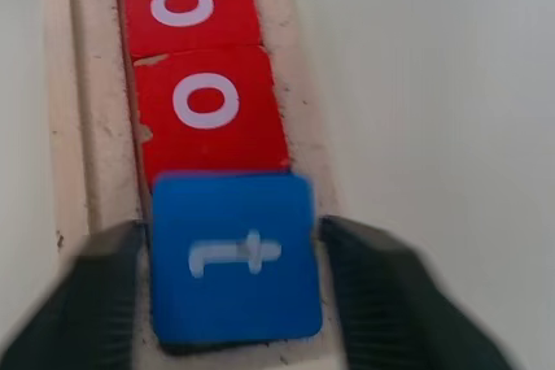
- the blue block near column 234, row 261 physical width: 3 cm.
